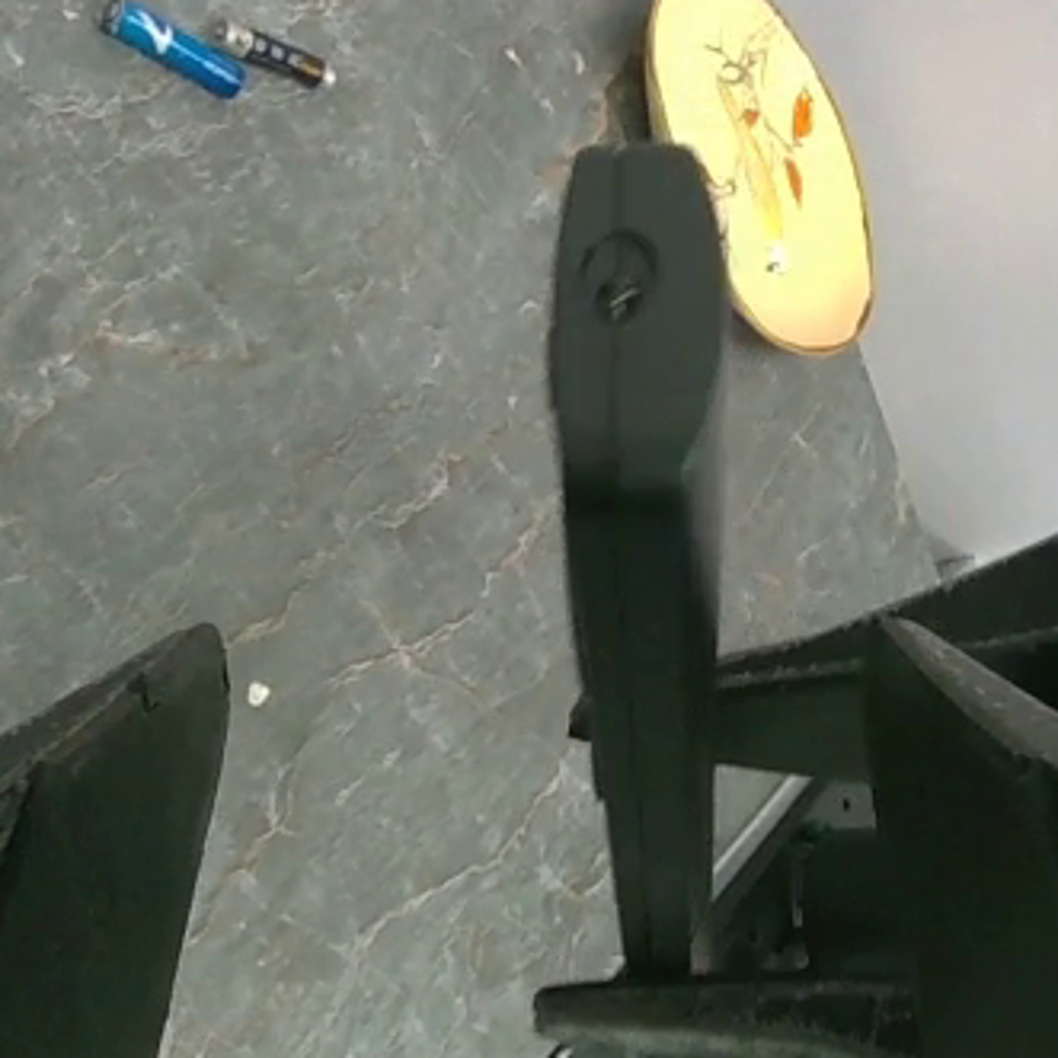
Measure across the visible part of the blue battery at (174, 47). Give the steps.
Real size ≈ 4.2 cm
Edge pixels: (108, 9), (240, 86)
Apparent size = √((240 − 108)² + (86 − 9)²) = 153 px
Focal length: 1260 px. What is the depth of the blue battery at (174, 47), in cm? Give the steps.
Distance from the camera = focal length × real size ÷ apparent size = 1260 × 4.2 ÷ 153 = 34.6 cm
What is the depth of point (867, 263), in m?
0.672
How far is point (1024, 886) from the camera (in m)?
0.097
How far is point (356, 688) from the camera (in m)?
0.370
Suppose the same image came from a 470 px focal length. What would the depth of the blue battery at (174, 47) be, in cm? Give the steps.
Distance from the camera = focal length × real size ÷ apparent size = 470 × 4.2 ÷ 153 = 12.9 cm
